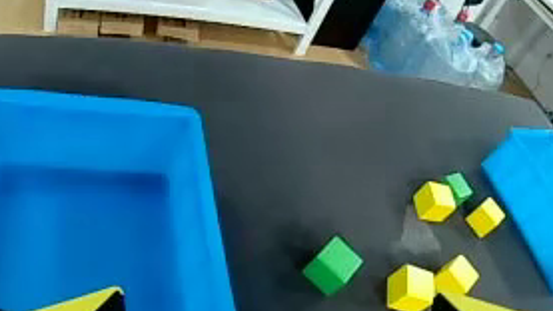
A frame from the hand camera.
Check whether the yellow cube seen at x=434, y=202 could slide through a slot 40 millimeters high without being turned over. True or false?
true

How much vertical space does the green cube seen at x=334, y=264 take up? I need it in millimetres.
approx. 29 millimeters

